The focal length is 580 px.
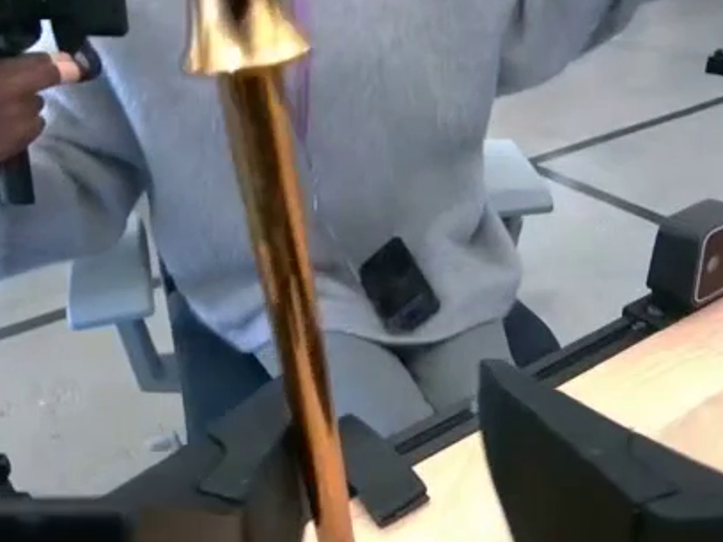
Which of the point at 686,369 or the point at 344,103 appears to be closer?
the point at 686,369

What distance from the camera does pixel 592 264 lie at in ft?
5.96

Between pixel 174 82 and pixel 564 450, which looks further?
pixel 174 82

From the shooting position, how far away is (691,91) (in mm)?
3105

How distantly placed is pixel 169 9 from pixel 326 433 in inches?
18.87

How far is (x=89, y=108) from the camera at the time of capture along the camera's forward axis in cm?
50.7

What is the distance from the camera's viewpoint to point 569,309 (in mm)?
1636

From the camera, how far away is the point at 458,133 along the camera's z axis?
60.0 cm

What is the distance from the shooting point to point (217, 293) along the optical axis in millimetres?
647

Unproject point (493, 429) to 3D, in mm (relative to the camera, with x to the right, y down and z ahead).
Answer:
(22, 27, 97)

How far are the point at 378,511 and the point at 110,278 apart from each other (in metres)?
0.61

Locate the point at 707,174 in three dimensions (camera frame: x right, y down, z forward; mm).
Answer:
(1371, -382, 2311)

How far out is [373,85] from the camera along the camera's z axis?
53.5 centimetres

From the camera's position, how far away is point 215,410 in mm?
654

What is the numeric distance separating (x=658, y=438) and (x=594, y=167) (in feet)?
7.92

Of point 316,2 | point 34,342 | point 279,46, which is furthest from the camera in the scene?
point 34,342

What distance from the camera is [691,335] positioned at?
12.22 inches

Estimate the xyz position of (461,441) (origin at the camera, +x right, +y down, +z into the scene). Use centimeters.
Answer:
(4.6, 7.8, 26.1)

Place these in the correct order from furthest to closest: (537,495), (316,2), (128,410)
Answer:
1. (128,410)
2. (316,2)
3. (537,495)

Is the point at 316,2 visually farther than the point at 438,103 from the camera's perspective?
No

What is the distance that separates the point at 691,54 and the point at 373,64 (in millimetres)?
3947

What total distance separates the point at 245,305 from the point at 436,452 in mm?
424

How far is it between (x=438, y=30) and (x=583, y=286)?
4.443ft
